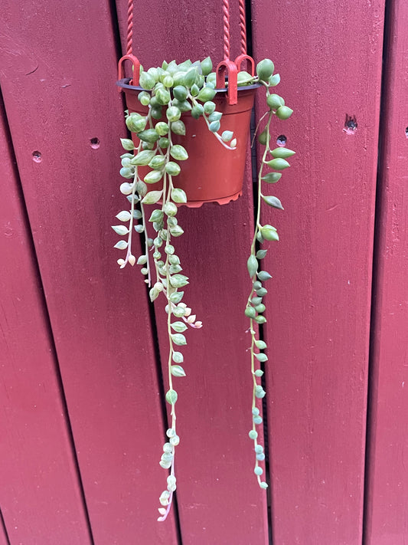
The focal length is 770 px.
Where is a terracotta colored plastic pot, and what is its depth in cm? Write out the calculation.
Pixel: (206, 149)
Endpoints: (128, 79), (235, 198)
Span in the image = sqrt((235 - 128)^2 + (198 - 79)^2) = 160 px
Actual span ≈ 12.4 cm
Depth = focal length * actual span / span in the image = 770 * 12.4 / 160 = 59.7 cm
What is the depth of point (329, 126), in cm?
70.0
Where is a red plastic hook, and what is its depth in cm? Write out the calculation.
Pixel: (231, 79)
Endpoints: (224, 59), (233, 103)
Span in the image = sqrt((233 - 224)^2 + (103 - 59)^2) = 45 px
Actual span ≈ 3.3 cm
Depth = focal length * actual span / span in the image = 770 * 3.3 / 45 = 56.5 cm
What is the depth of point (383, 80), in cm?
69.4
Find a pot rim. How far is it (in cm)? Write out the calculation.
Pixel: (220, 90)
Endpoints: (116, 83), (259, 87)
Span in the image = sqrt((259 - 116)^2 + (87 - 83)^2) = 143 px
Actual span ≈ 11.0 cm
Depth = focal length * actual span / span in the image = 770 * 11.0 / 143 = 59.2 cm
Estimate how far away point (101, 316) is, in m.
0.79
